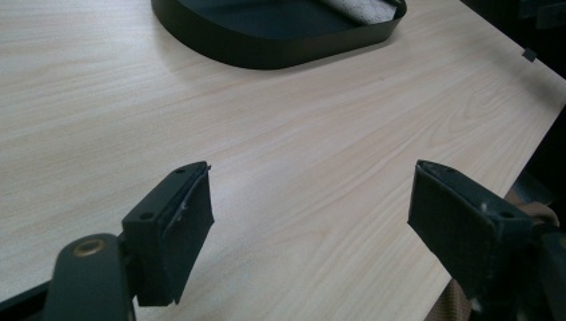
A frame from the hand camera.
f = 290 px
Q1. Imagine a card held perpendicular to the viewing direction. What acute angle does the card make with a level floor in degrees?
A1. About 39°.

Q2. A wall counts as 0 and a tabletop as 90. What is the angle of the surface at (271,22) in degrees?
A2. About 88°.

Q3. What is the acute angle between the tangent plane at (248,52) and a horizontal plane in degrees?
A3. About 89°.

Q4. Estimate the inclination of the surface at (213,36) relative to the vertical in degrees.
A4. About 0°.

